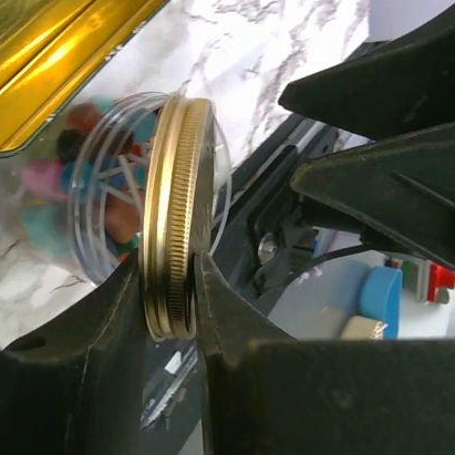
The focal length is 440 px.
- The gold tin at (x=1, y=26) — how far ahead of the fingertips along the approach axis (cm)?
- roughly 7.7 centimetres
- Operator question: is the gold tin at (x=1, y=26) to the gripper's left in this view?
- yep
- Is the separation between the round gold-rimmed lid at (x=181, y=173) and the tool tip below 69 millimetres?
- yep
